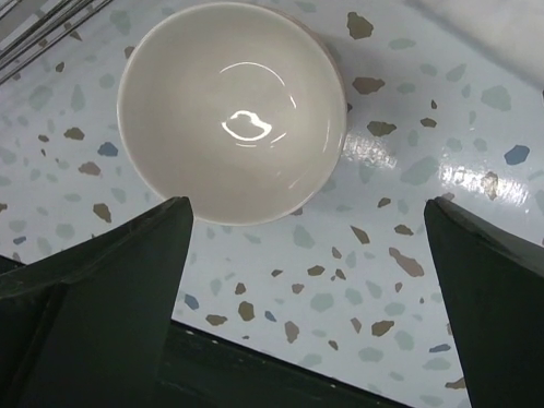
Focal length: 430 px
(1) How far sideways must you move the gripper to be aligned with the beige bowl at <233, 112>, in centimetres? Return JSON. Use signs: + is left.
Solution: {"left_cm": 4.9}
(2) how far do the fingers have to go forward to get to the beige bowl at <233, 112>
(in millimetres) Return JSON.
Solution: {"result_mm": 116}
